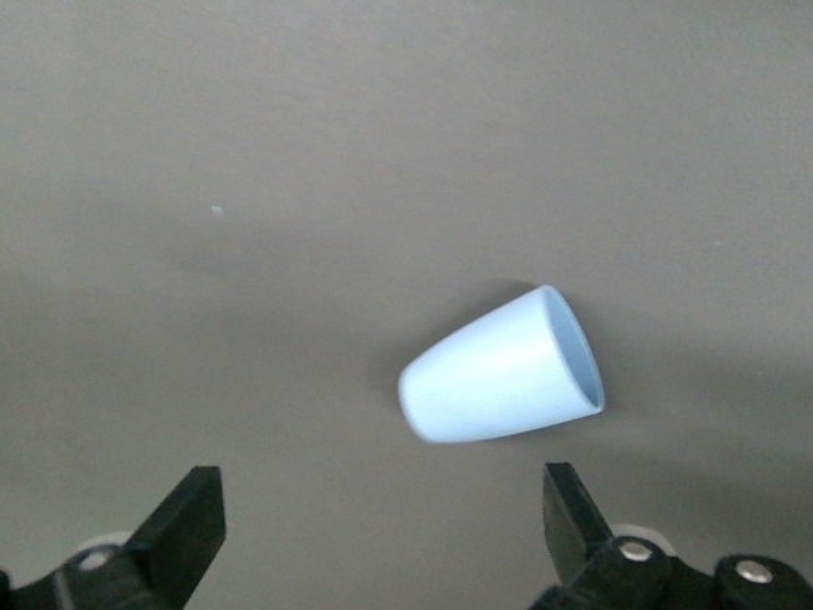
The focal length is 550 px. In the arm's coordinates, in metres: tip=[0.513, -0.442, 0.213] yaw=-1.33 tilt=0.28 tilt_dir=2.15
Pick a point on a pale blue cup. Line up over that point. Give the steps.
Pale blue cup: pixel (515, 372)
Spot straight below the gripper: (473, 353)
Error right in the image: about 0.025 m
Error up in the image: about -0.005 m
Image right, in the arm's axes = (cos(yaw), sin(yaw)) = (cos(-1.33), sin(-1.33)) = (0.238, -0.971)
Image up, in the arm's axes = (-sin(yaw), cos(yaw)) = (0.971, 0.238)
Move = error right * image right + error up * image up = 0.025 * (0.238, -0.971) + (-0.005) * (0.971, 0.238) = (0.001, -0.025) m
New position = tip + move = (0.513, -0.442) + (0.001, -0.025) = (0.514, -0.467) m
Length of the move = sqrt(0.001^2 + (-0.025)^2) = 0.025 m
Lined up to begin with (within 0.02 m)? 0.025 >= 0.02, so no
